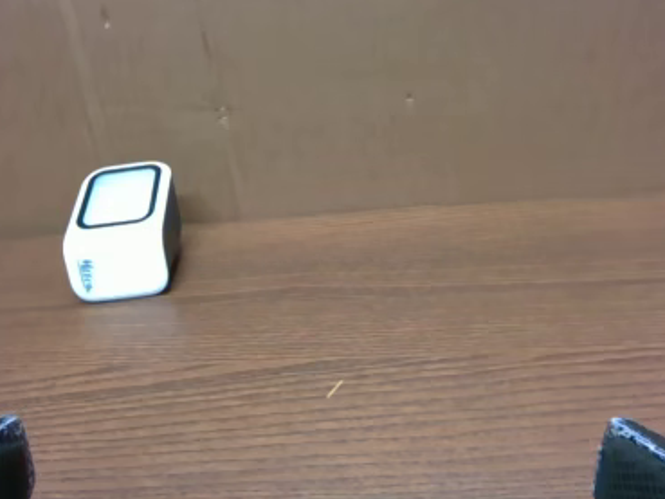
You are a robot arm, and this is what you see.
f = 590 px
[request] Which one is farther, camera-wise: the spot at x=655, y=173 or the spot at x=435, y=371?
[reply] the spot at x=655, y=173
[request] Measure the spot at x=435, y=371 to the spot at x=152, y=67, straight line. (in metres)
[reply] 0.419 m
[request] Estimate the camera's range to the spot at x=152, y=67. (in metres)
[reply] 0.589 m
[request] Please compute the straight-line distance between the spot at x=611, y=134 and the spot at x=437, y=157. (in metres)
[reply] 0.168 m
